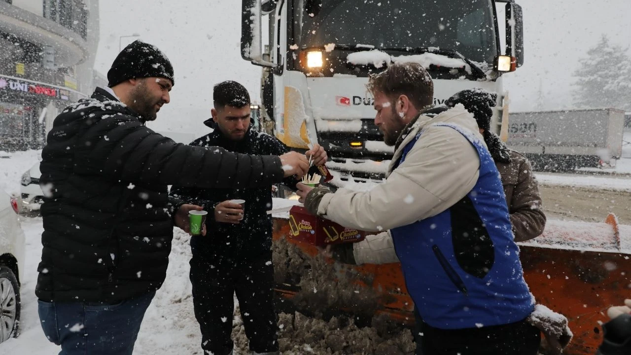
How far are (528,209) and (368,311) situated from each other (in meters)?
1.52

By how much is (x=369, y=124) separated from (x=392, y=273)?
8.11 feet

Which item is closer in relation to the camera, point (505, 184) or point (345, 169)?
point (505, 184)

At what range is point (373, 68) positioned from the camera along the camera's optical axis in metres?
4.95

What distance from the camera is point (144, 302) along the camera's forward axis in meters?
1.92

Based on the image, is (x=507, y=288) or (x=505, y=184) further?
(x=505, y=184)

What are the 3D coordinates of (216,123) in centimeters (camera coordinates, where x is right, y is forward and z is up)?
(-76, 293, 41)

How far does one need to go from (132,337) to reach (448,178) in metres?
1.70

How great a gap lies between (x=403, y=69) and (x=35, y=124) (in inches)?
1298

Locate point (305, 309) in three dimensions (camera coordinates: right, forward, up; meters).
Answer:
(-0.09, 3.41, -1.17)

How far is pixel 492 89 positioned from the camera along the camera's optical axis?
5.25 metres

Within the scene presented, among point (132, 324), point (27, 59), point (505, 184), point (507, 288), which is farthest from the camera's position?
point (27, 59)

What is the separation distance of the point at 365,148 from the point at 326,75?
110 cm

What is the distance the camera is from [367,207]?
1583mm

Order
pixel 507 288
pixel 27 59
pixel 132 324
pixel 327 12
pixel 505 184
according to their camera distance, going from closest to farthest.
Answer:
pixel 507 288 < pixel 132 324 < pixel 505 184 < pixel 327 12 < pixel 27 59

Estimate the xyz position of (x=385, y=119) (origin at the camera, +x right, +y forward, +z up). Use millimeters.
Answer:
(336, 1827, 279)

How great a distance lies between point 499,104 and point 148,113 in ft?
16.2

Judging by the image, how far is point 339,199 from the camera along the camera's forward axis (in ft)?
5.64

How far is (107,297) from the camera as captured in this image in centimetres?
172

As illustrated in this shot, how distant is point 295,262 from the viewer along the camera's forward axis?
3459 millimetres

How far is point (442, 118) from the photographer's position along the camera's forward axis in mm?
1609

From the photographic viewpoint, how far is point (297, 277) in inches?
136
